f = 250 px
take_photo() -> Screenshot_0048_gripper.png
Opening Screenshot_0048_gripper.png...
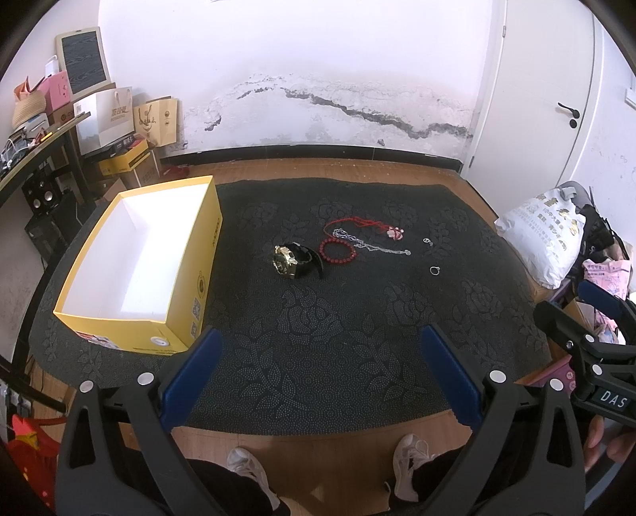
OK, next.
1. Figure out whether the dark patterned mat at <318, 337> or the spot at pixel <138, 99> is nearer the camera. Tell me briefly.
Closer: the dark patterned mat at <318, 337>
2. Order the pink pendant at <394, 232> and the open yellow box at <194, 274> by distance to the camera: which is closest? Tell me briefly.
Should be the open yellow box.
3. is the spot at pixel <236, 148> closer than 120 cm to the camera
nope
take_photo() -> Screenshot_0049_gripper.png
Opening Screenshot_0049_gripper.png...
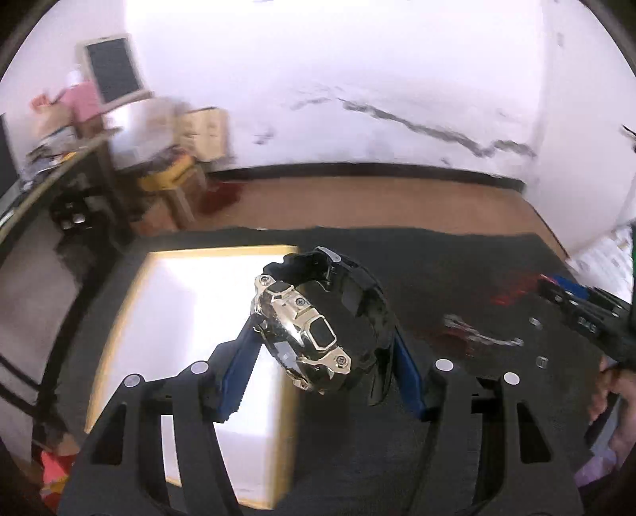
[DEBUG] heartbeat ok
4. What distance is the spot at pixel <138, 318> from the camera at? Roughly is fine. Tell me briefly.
About 29 cm from the camera.
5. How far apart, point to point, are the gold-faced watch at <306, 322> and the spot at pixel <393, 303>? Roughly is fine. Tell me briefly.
Roughly 33 cm in a straight line.
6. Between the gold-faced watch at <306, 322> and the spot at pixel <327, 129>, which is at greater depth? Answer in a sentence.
The more distant is the spot at pixel <327, 129>.
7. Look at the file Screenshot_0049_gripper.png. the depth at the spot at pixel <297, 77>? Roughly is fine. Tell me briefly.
115 cm from the camera.
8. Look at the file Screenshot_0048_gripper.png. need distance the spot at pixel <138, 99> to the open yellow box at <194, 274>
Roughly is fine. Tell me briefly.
Somewhere around 183 cm.
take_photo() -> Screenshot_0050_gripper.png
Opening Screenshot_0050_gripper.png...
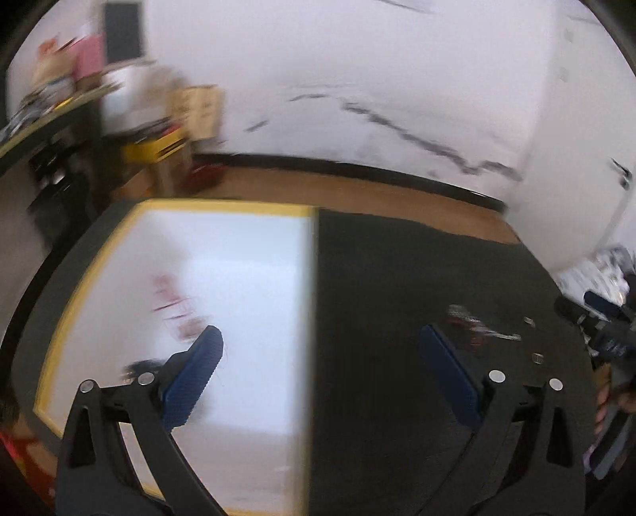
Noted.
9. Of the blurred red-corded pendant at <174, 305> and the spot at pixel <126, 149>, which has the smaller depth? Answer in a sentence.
That would be the blurred red-corded pendant at <174, 305>.
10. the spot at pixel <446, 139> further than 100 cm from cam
yep
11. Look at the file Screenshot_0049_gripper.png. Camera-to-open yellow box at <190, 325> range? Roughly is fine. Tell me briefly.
36 cm from the camera.
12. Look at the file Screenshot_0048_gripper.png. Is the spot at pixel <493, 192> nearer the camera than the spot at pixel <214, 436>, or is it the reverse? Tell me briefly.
the spot at pixel <214, 436>
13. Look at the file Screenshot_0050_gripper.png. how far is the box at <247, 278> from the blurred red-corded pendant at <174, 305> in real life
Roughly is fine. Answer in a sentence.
My estimate is 11 cm.
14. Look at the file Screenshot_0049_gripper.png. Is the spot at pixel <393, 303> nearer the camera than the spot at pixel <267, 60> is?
yep
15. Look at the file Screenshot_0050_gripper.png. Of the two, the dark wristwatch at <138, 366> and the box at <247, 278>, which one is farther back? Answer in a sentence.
The box, it's more distant.
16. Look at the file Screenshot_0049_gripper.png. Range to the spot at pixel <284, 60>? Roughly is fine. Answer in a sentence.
I'd estimate 107 cm.
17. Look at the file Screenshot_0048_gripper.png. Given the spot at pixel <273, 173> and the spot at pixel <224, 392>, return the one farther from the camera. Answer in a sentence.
The spot at pixel <273, 173>, it's more distant.
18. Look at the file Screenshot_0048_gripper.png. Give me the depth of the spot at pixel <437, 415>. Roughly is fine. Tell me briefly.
60 cm, roughly.
